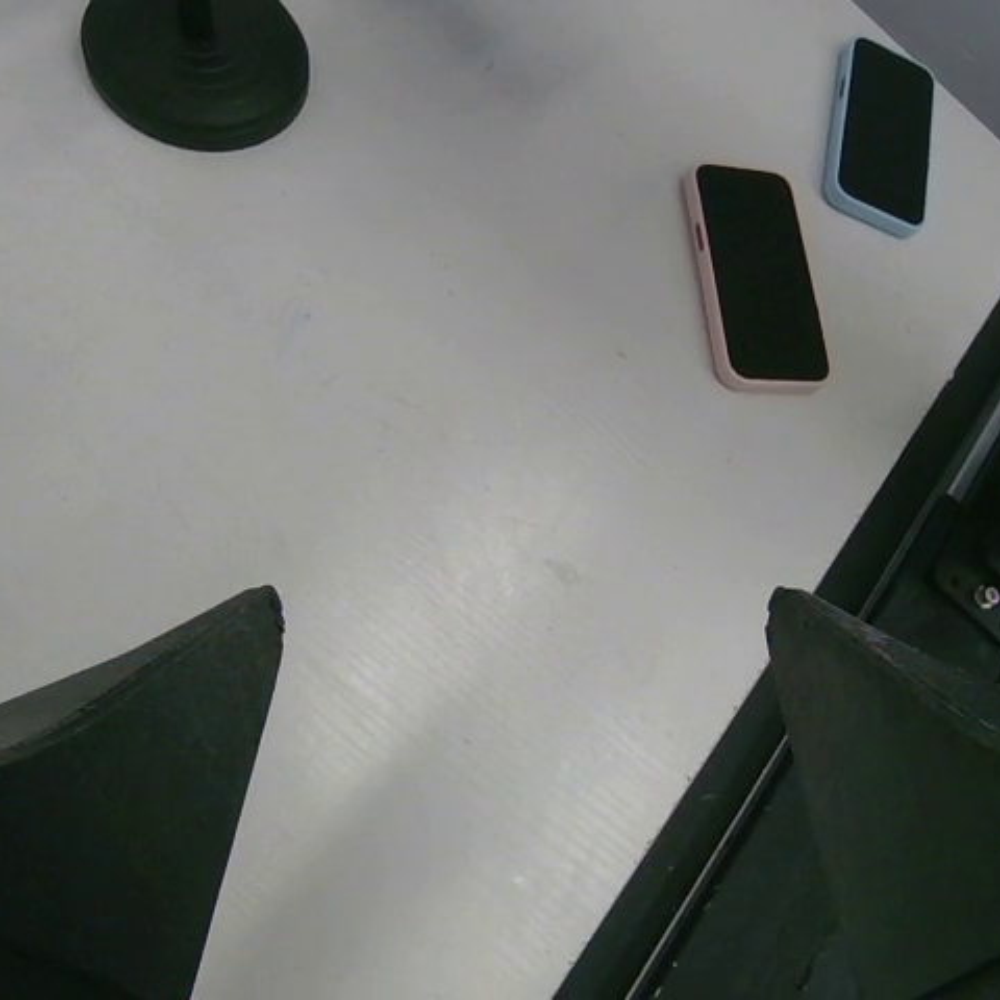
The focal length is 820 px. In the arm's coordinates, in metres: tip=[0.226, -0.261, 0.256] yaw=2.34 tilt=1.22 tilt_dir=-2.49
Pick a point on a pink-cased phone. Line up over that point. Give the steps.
Pink-cased phone: at (728, 376)
Spot straight below the gripper: (371, 708)
Offset right in the picture: about 0.191 m
Offset up in the picture: about 0.190 m
Picture right, in the arm's axes = (cos(yaw), sin(yaw)) = (cos(2.34), sin(2.34)) = (-0.696, 0.718)
Picture up, in the arm's axes = (-sin(yaw), cos(yaw)) = (-0.718, -0.696)
Move = offset right * picture right + offset up * picture up = 0.191 * (-0.696, 0.718) + 0.190 * (-0.718, -0.696) = (-0.269, 0.005) m
Goal = tip + move = (0.226, -0.261) + (-0.269, 0.005) = (-0.043, -0.256) m
Length of the move = sqrt((-0.269)^2 + 0.005^2) = 0.269 m
Lined up to begin with (within 0.02 m)? 0.269 >= 0.02, so no
